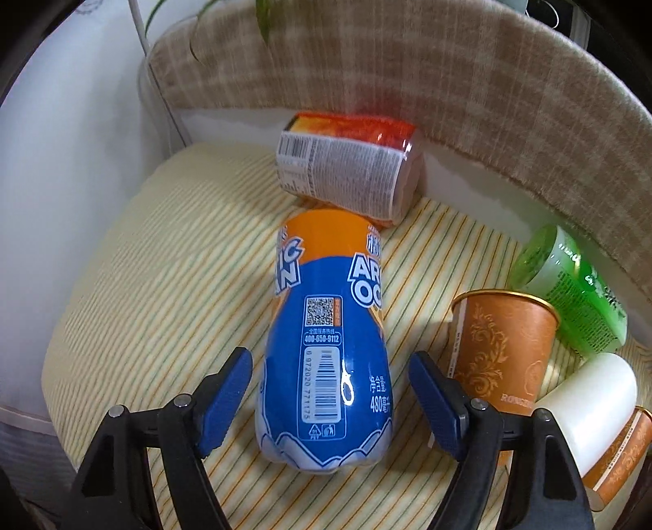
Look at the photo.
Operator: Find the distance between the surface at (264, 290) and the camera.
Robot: It's roughly 0.182 m from the lens.
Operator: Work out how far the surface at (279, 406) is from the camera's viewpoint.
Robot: Approximately 0.089 m.
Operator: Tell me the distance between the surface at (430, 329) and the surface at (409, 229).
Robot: It's about 0.086 m.
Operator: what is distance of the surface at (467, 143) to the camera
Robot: 0.146 m.
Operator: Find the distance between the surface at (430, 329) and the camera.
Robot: The depth is 0.161 m.
